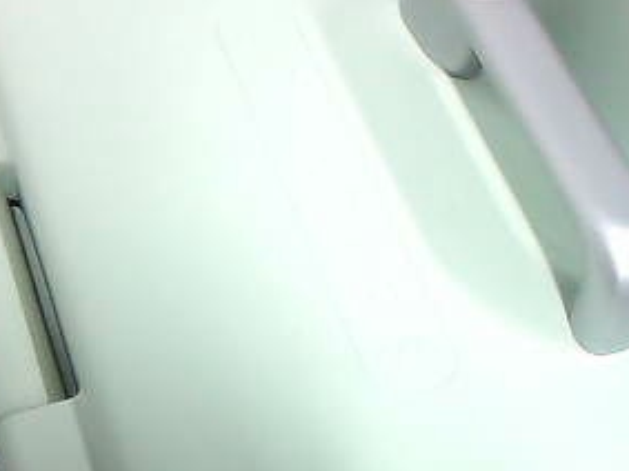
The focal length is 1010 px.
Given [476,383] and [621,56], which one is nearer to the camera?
[476,383]

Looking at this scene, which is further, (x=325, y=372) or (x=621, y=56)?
(x=621, y=56)

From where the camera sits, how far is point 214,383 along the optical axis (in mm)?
268

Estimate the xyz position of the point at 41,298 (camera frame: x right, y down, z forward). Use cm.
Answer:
(-7.6, 1.8, 29.8)

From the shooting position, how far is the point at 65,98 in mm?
317

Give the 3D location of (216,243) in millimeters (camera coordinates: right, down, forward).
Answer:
(-27, 2, 293)

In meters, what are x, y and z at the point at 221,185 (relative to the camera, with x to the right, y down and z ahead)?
(-0.027, -0.014, 0.305)

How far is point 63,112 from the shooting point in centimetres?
31.4

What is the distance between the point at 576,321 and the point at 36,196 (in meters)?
0.158

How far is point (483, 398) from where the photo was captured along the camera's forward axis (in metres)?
0.271

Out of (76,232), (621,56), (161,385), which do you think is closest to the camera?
(161,385)

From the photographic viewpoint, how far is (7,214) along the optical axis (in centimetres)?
31.2

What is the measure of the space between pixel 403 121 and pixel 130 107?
0.083 meters

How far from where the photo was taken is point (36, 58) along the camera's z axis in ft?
1.064

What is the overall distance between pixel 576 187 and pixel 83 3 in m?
0.168

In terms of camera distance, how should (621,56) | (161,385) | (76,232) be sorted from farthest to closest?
(621,56) > (76,232) > (161,385)

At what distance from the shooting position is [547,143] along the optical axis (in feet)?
0.922

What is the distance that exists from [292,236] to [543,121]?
0.079m

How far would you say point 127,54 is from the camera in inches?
12.98

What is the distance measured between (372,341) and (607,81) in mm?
125

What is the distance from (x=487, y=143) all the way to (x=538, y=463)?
107 mm

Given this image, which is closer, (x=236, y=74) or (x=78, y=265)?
(x=78, y=265)

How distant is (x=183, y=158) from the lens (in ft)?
1.013
